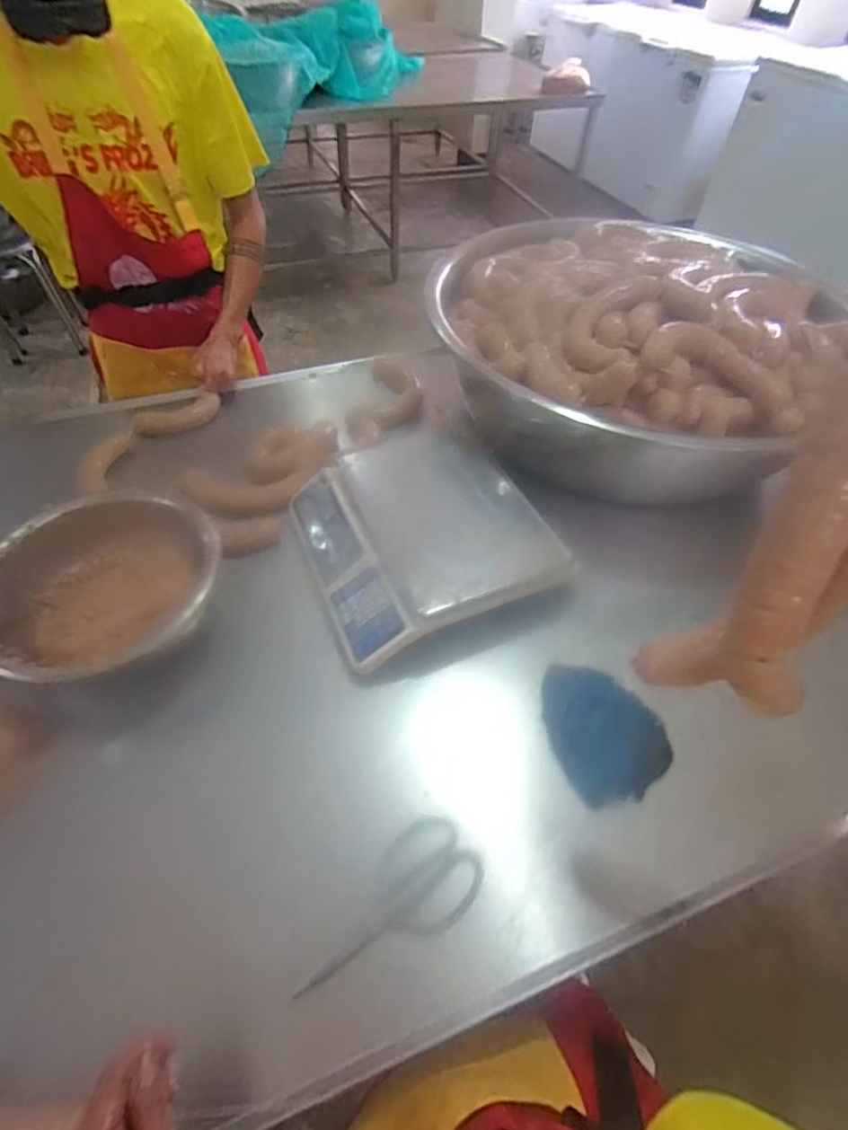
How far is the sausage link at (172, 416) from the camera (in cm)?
100.3
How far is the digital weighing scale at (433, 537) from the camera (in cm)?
77.6
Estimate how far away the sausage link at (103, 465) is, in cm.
93.6
